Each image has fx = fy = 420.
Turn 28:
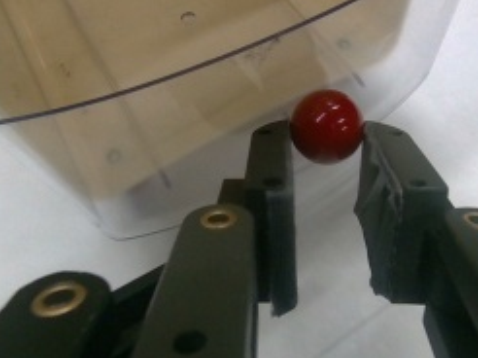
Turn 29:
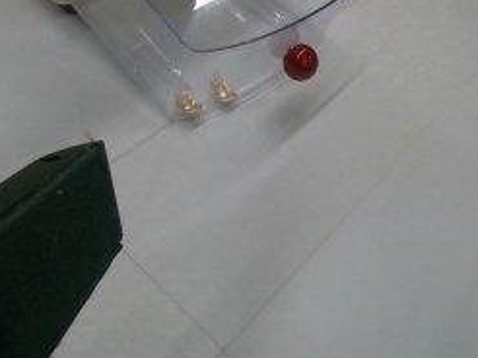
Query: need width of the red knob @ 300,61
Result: 0.017 m.
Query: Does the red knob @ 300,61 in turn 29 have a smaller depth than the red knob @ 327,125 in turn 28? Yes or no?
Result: No.
